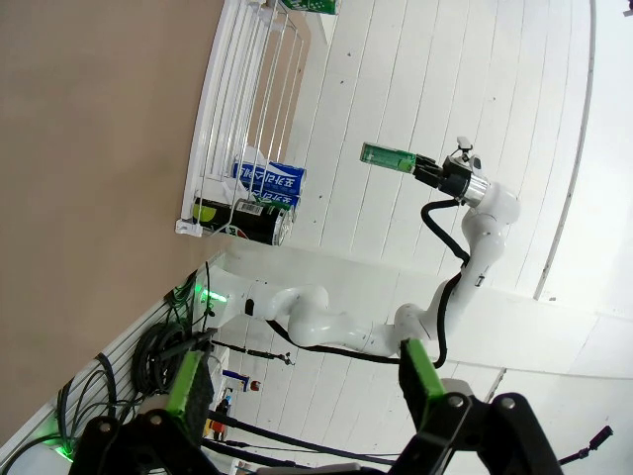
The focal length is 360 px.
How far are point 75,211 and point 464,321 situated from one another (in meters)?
2.335

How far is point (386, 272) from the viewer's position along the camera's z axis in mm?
2176

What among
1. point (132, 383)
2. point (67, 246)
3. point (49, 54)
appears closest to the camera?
point (49, 54)

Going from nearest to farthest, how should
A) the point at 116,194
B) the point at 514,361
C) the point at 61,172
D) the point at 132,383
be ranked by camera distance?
the point at 61,172, the point at 116,194, the point at 132,383, the point at 514,361

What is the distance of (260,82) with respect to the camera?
0.680 metres

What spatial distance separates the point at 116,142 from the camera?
298 mm

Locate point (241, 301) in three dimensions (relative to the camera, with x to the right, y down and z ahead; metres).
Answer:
(-0.218, 0.178, 1.043)

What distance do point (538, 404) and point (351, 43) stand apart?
9.949 feet

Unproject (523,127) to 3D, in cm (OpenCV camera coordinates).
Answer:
(131.1, -71.8, 191.6)

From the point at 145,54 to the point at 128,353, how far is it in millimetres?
616

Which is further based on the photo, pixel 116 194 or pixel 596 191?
pixel 596 191

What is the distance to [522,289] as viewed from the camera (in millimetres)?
2141

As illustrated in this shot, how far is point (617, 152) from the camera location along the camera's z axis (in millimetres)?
1824

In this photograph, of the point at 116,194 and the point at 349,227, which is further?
the point at 349,227

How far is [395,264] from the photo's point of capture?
2.179m

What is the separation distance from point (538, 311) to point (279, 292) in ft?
6.587

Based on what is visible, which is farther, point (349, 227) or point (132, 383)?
point (349, 227)

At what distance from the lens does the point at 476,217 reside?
0.836 m

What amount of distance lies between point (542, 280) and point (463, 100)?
1319 mm

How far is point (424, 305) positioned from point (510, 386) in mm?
1072

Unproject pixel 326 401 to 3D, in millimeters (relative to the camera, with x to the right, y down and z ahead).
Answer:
(86, 1180, 2476)

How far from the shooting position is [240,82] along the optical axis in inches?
22.04

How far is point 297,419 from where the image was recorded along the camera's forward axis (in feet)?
8.387
